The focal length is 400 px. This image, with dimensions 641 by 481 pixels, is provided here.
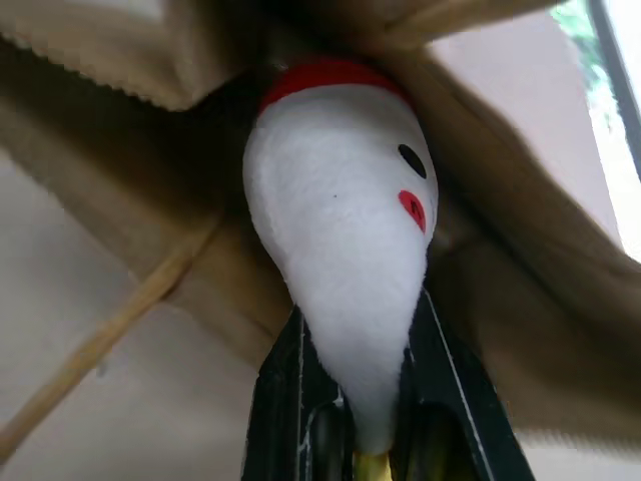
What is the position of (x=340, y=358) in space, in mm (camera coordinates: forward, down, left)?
(61, 18, -4)

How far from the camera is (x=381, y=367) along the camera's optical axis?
6.0cm

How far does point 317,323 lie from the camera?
0.204 ft

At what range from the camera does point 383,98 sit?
0.278 ft

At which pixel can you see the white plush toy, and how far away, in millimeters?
(340, 220), 64 millimeters

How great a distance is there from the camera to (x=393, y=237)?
0.208ft

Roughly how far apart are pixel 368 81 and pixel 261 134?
0.085 feet

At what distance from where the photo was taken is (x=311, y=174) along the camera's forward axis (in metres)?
0.07

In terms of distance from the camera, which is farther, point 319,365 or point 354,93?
point 354,93

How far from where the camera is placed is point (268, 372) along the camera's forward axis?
6.1 centimetres

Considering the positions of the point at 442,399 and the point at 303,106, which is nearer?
the point at 442,399

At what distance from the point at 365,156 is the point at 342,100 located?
0.057ft

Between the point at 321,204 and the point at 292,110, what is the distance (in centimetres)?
2.6

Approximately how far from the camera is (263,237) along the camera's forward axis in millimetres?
78

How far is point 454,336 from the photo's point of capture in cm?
6.4

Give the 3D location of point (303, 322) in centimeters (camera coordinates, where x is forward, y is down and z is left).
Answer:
(6.5, 1.4, 0.2)
